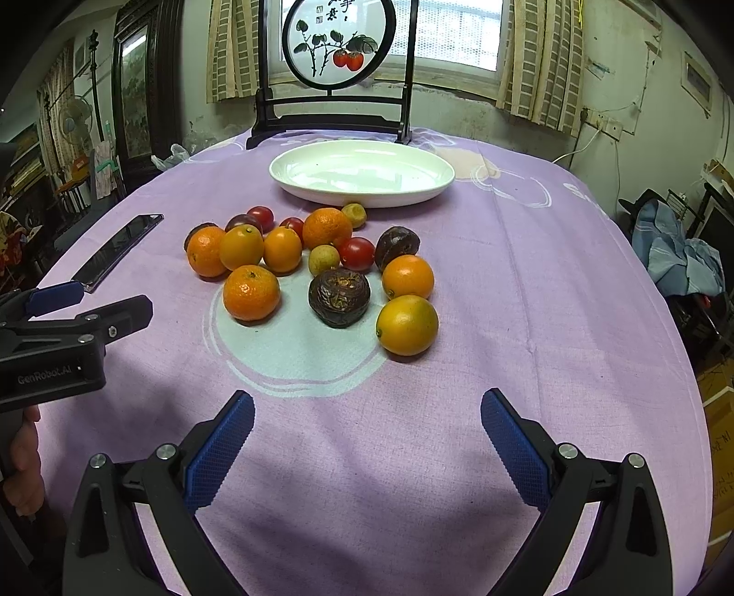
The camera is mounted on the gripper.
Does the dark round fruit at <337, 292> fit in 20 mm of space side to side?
No
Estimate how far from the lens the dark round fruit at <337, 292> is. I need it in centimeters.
19.1 cm
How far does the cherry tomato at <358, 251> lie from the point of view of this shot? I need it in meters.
0.227 m
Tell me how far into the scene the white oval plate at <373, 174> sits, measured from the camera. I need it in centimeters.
38.8 cm
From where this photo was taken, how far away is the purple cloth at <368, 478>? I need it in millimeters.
129 mm
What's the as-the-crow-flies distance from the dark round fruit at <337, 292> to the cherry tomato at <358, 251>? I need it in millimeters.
52 mm
